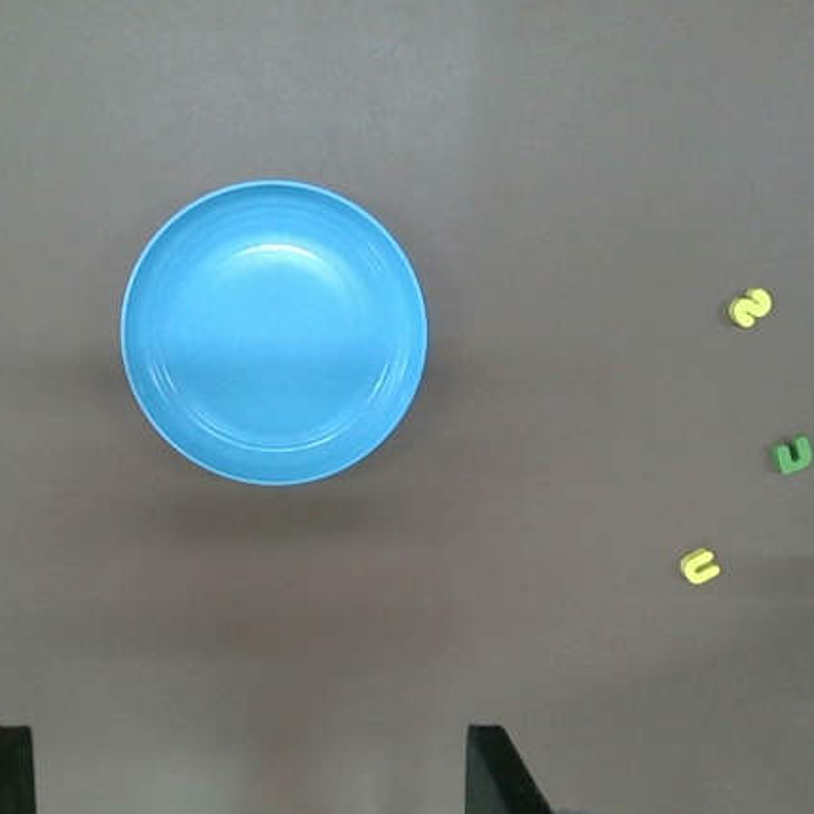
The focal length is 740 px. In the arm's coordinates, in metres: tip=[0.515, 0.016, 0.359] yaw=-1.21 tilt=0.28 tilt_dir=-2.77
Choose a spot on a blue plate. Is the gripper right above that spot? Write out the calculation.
Blue plate: at (274, 333)
Spot straight below the gripper: (279, 367)
Gap right in the picture ≈ -0.003 m
Gap up in the picture ≈ 0.024 m
Picture right, in the arm's axes = (cos(yaw), sin(yaw)) = (cos(-1.21), sin(-1.21)) = (0.353, -0.936)
Picture up, in the arm's axes = (-sin(yaw), cos(yaw)) = (0.936, 0.353)
Move = gap right · picture right + gap up · picture up = -0.003 · (0.353, -0.936) + 0.024 · (0.936, 0.353) = (0.021, 0.011) m
Goal = tip + move = (0.515, 0.016) + (0.021, 0.011) = (0.536, 0.027) m
Length of the move = √(0.021² + 0.011²) = 0.024 m
Lined up (within 0.02 m)? 0.024 ≥ 0.02, so no
